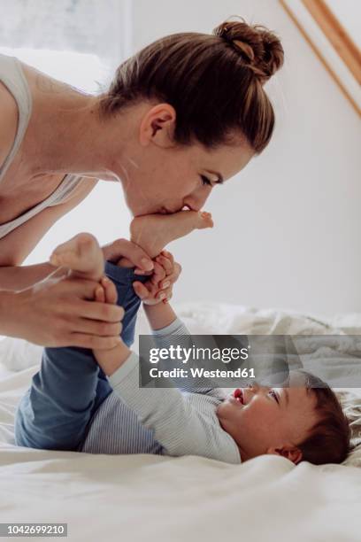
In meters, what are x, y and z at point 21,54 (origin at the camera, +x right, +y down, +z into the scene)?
(-0.65, -0.89, 2.66)

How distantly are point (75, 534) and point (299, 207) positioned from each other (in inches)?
88.8

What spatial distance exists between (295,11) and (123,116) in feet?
6.30

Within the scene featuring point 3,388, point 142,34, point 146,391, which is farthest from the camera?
point 142,34

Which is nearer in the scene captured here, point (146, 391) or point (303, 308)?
point (146, 391)

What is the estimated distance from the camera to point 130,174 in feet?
3.42

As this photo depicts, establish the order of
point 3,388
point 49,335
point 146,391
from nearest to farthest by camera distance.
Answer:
point 49,335 < point 146,391 < point 3,388

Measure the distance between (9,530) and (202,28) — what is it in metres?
2.40

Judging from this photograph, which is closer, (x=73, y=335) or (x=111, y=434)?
(x=73, y=335)

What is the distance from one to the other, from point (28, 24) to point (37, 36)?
0.19 feet

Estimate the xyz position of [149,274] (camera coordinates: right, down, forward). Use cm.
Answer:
(-6, 1, 120)

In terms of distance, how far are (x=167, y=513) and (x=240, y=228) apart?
2.10m

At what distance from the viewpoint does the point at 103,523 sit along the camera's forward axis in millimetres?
848

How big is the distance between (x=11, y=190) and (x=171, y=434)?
535 mm

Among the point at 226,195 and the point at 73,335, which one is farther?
the point at 226,195

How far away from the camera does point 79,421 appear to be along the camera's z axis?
112 centimetres

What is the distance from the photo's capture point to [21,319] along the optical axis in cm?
89

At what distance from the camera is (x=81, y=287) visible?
90 centimetres

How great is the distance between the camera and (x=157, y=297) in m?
1.23

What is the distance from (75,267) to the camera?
86cm

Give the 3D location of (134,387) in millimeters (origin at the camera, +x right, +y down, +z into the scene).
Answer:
(-76, 191, 1065)

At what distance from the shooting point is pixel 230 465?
1099 mm

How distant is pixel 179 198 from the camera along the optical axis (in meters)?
1.08
